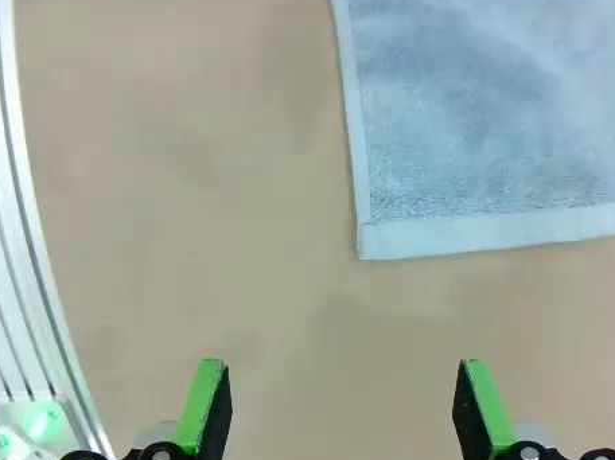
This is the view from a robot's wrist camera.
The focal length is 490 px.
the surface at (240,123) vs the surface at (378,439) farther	The surface at (378,439).
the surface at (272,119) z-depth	226 mm.
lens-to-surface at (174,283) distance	243 mm.
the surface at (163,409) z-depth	260 mm.
